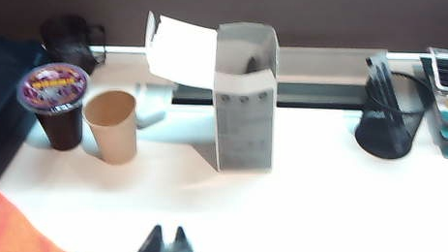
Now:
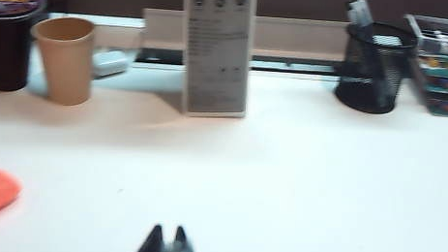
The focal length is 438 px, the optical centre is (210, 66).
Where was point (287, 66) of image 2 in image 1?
[312, 100]
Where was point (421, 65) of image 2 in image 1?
[439, 106]
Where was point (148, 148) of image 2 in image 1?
[189, 215]
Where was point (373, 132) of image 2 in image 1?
[387, 184]
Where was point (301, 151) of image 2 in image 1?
[320, 212]
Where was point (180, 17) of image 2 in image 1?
hidden
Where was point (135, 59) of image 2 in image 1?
[172, 100]
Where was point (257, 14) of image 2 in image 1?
[283, 41]
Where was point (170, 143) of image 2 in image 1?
[208, 208]
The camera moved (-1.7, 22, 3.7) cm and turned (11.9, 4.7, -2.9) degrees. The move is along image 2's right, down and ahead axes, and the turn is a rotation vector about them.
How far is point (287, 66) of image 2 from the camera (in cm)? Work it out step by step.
In image 1: (312, 100)
Lens distortion: small
With the camera's turn undone = (312, 100) rotated by (-11.9, -4.7, 2.9) degrees = (274, 198)
Parallax in y = 198 - 66 = 132 px
Pixels from centre = 198 - 66 = 132 px
Depth = (focal length * move down - pixels from centre * move ahead) / parallax = (438 * 22 - 132 * 3.7) / 132 = (9636 - 488.4) / 132 = 9147.6 / 132 = 69.3 cm
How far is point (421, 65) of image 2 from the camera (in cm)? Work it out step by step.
In image 1: (439, 106)
Lens distortion: small
With the camera's turn undone = (439, 106) rotated by (-11.9, -4.7, 2.9) degrees = (399, 208)
Parallax in y = 208 - 65 = 143 px
Pixels from centre = 208 - 66 = 142 px
Depth = (focal length * move down - pixels from centre * move ahead) / parallax = (438 * 22 - 142 * 3.7) / 143 = (9636 - 525.4) / 143 = 9110.6 / 143 = 63.7 cm
